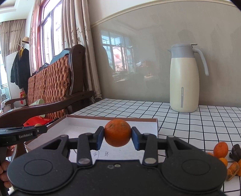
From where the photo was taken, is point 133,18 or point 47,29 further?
point 47,29

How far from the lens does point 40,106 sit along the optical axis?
0.447 meters

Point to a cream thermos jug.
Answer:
(184, 81)

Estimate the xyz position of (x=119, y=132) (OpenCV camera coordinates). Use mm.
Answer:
(2, 32, 121)

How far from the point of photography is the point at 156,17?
440mm

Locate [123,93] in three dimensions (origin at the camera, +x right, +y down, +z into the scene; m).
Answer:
(0.036, -0.056, 0.702)

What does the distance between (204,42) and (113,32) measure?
0.527 meters

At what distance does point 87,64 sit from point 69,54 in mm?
147

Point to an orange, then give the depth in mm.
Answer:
[117, 132], 121 mm

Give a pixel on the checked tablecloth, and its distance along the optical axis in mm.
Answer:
(188,125), 311 mm

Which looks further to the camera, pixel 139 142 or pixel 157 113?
pixel 157 113

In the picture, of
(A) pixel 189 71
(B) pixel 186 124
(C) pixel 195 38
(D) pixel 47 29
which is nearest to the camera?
(B) pixel 186 124

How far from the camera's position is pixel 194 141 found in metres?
0.233

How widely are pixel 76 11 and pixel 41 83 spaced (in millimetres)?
807

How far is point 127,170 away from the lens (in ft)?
0.165

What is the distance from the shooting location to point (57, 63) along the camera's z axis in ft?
2.463

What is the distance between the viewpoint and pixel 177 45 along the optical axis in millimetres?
342

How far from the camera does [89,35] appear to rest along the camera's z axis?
663 mm

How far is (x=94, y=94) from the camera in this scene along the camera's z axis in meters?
0.782

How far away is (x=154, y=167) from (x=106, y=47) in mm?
743
